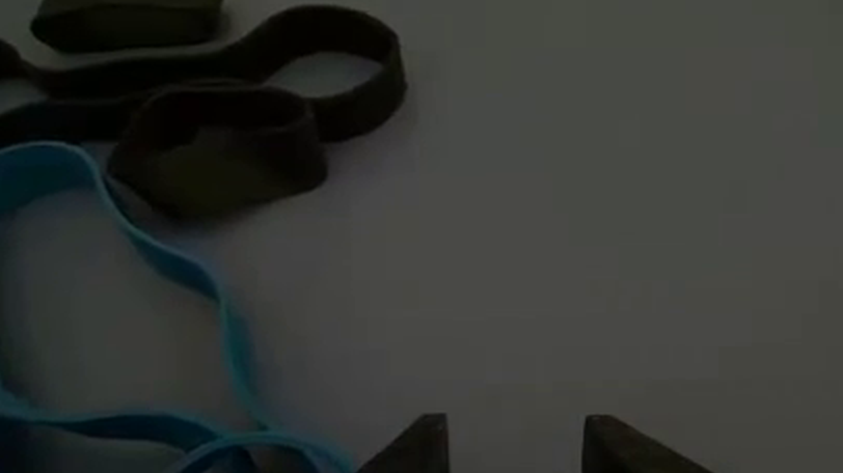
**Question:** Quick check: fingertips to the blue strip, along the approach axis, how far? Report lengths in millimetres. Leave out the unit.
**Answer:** 87

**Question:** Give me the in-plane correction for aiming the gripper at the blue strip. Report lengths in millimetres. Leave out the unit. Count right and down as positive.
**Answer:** -124, -32

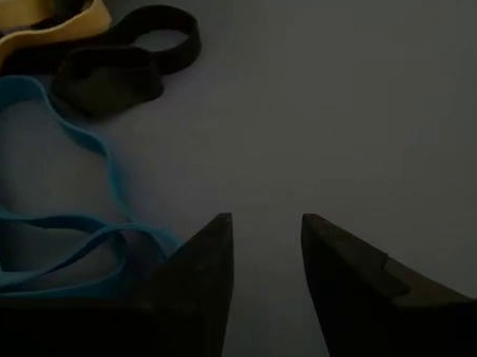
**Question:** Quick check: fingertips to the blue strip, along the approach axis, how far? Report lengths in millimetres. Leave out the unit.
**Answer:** 86

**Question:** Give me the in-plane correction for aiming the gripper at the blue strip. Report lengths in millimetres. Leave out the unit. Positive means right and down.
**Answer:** -127, -31

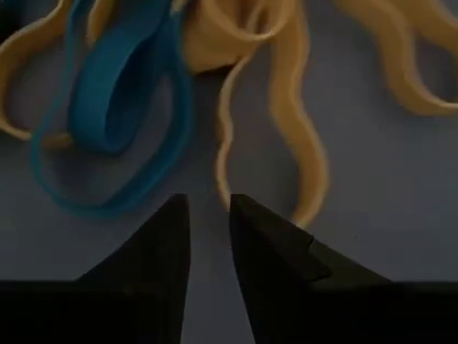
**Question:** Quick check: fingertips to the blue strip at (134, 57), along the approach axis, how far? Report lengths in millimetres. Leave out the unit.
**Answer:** 45

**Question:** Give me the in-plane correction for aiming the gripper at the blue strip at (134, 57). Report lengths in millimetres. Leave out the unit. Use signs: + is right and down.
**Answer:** -27, -40

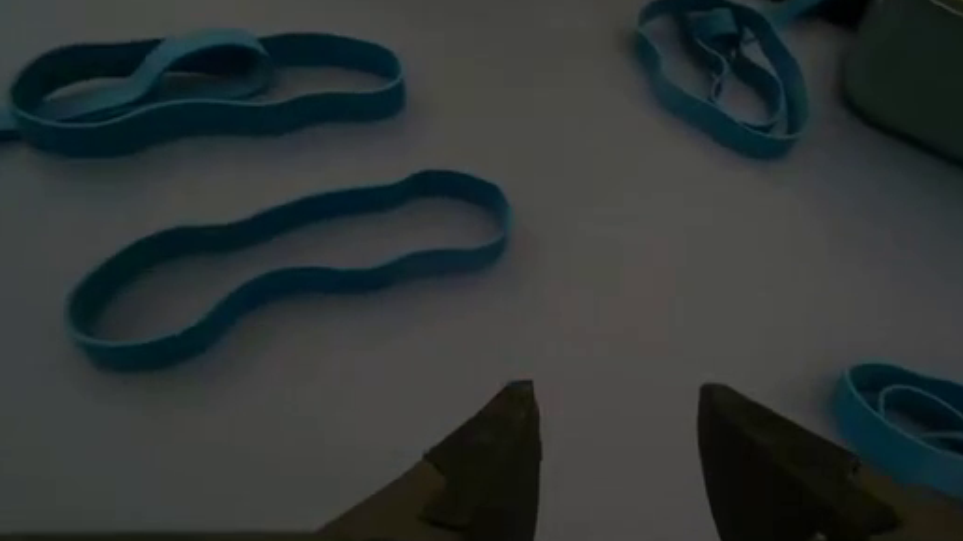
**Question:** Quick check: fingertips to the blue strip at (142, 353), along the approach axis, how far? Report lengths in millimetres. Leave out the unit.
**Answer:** 72

